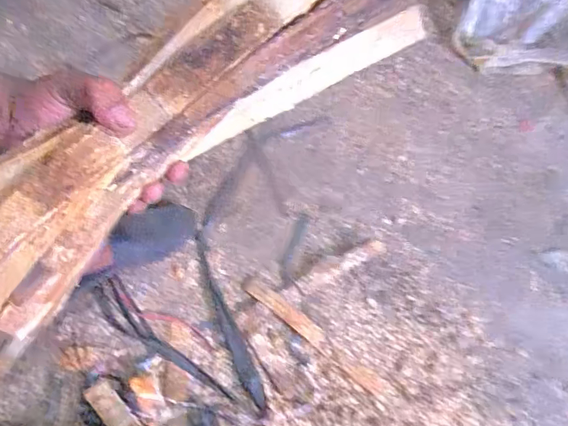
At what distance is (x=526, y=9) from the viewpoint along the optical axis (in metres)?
1.014

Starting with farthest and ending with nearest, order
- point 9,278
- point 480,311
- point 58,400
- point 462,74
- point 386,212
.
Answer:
point 462,74, point 386,212, point 480,311, point 58,400, point 9,278

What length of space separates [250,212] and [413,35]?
0.537 meters

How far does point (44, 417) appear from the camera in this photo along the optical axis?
67.4cm

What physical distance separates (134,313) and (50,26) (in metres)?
0.538

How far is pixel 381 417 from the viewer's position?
2.255ft

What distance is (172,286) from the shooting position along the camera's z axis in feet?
2.606

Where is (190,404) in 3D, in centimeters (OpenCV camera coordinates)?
(-14.6, 29.7, 68.8)

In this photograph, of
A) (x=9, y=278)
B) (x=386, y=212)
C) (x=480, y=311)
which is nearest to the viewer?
(x=9, y=278)

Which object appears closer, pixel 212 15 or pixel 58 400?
pixel 212 15

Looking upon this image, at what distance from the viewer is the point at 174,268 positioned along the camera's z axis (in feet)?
2.659

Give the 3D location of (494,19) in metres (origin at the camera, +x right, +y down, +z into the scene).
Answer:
(0.488, -0.448, 1.025)

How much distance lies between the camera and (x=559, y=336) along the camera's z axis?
751 millimetres

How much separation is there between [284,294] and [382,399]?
0.232 meters

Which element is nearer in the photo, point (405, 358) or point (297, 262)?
point (405, 358)

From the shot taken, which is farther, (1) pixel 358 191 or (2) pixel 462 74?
(2) pixel 462 74

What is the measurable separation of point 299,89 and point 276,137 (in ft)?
1.876

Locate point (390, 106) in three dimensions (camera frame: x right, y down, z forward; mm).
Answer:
(237, -236, 983)

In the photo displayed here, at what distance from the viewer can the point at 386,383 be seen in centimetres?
72.0

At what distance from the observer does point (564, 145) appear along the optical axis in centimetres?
94.7

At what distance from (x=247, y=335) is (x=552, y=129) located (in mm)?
783

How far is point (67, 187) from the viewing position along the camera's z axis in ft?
0.975

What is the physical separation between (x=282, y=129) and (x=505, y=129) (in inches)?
19.15
